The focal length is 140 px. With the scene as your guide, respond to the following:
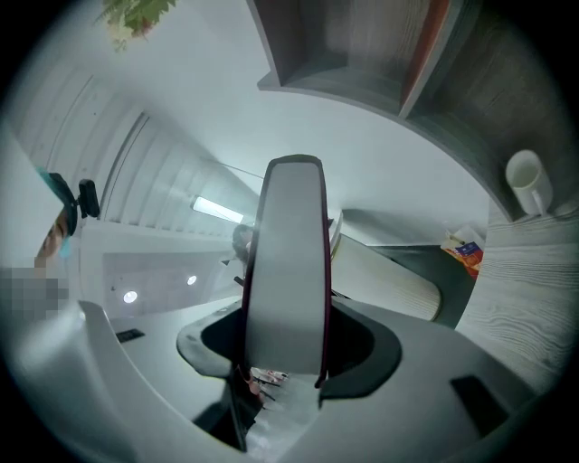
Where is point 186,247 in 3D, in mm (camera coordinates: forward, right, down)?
(2231, -1926, 352)

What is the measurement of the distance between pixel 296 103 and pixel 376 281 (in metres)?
0.799

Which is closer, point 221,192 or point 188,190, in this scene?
point 188,190

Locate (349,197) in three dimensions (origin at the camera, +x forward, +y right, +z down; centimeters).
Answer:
(81.8, 38.9, -19.9)

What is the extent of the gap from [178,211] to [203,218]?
569 millimetres

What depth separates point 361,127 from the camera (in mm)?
321

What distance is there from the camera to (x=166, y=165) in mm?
1336

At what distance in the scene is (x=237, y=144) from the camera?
0.838 m

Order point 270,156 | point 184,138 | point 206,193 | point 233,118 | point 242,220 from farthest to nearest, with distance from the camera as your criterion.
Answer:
point 242,220, point 206,193, point 184,138, point 270,156, point 233,118

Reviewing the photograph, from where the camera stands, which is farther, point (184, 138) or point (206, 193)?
point (206, 193)

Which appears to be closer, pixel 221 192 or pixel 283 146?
pixel 283 146

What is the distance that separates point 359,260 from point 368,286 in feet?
0.421

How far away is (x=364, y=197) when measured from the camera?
714mm

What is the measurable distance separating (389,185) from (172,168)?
230.1cm

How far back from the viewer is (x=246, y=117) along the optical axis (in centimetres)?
49.9

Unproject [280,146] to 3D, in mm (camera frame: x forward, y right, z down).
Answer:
(651, -45, -428)

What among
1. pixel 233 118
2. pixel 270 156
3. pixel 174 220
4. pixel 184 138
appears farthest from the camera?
pixel 174 220

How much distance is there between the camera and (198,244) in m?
2.496

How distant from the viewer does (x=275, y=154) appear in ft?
2.473

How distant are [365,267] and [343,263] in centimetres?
11.8

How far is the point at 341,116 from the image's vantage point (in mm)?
317

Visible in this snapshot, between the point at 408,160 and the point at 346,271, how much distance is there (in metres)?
0.504

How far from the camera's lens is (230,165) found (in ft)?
4.890
